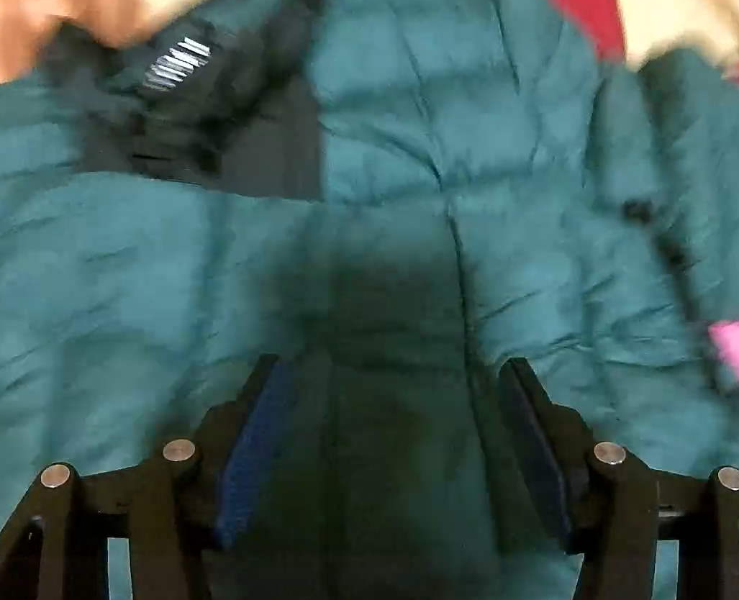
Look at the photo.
### Between the surface at (681,433) and the surface at (581,425), which is further from where the shot was taken? Reply in plain English.
The surface at (681,433) sits farther back.

### Camera distance of the surface at (250,450)? (in cm) Reply in plain English.
8.8 cm or so.

### Report the depth value at the surface at (80,143). (in cm) Reply in plain English.
Approximately 16.1 cm.

### What's the camera depth reading for the surface at (380,379)? (in cm) Reply in plain English.
Roughly 16.9 cm.

### If you stretched a string from the surface at (250,450) straight to the surface at (581,425), how long would it be? (in cm) Reply in plain English.
It's about 7.0 cm.

### Calculate the distance from the surface at (80,143) to the surface at (681,433). (in cm) Reply in plain English.
It comes to 30.6 cm.

